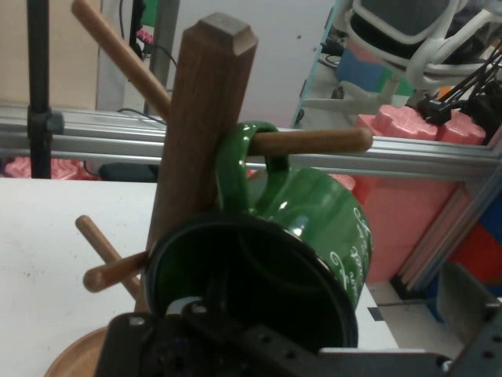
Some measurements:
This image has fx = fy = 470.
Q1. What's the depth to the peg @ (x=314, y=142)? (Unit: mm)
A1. 179 mm or so.

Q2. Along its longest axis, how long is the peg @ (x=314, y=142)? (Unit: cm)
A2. Best guess, 4.9 cm.

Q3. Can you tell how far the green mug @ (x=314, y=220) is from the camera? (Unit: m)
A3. Somewhere near 0.189 m.

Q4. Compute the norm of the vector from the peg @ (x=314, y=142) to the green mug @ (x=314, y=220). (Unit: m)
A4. It comes to 0.032 m.

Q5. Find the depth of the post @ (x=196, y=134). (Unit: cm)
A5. It's roughly 19.5 cm from the lens.

